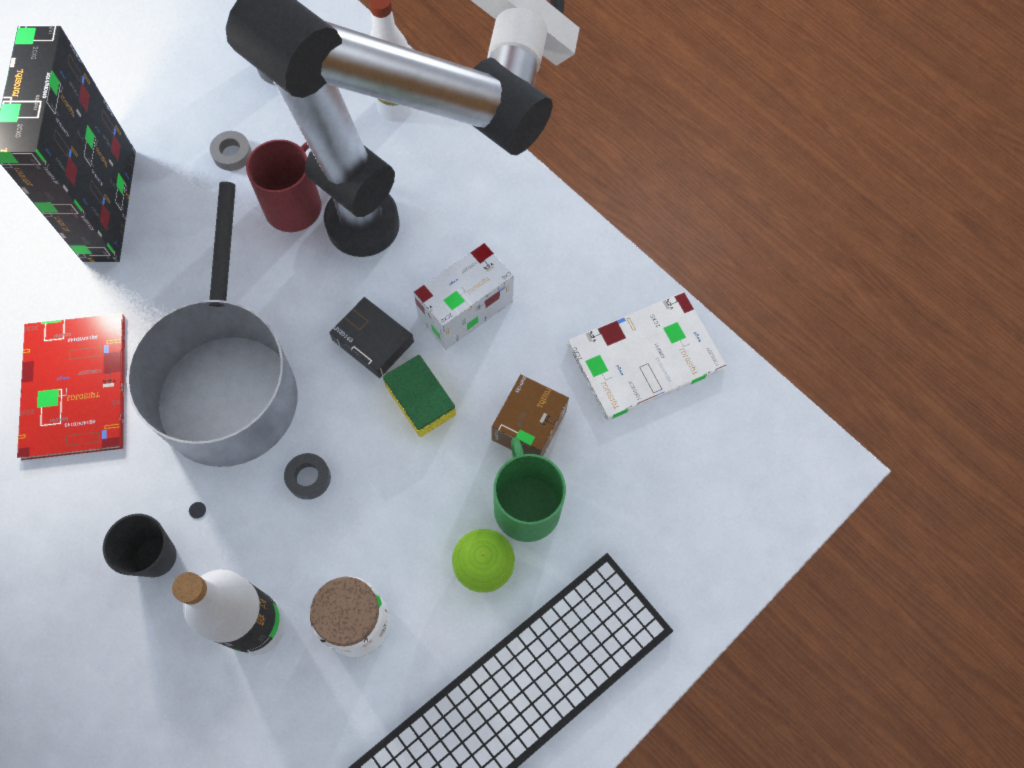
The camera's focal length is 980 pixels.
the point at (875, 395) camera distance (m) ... 2.3
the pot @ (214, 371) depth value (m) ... 1.4
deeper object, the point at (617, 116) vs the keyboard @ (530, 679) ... point at (617, 116)
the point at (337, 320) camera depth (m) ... 1.4
